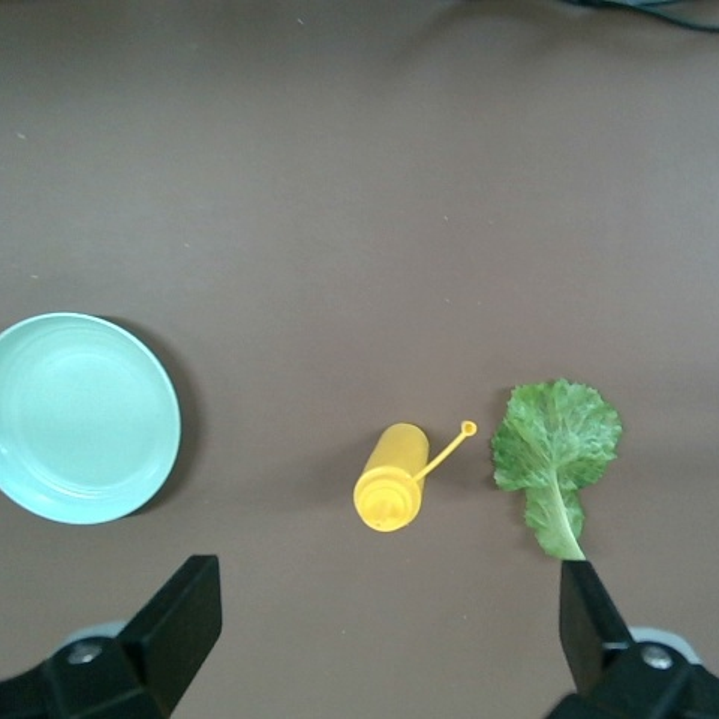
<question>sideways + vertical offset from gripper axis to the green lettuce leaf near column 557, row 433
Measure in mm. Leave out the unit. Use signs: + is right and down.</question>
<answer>(127, 47)</answer>
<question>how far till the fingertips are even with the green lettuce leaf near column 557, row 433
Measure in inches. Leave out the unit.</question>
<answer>14.1</answer>
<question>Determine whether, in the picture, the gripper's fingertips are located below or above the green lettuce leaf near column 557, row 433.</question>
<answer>below</answer>
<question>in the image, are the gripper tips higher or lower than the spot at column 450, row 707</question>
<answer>higher</answer>
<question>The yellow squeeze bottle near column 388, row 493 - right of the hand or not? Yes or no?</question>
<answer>no</answer>
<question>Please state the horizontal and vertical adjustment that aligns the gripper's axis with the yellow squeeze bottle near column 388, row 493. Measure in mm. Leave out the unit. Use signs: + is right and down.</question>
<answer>(-18, 58)</answer>
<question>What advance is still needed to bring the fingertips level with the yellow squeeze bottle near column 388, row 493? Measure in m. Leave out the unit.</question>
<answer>0.230</answer>
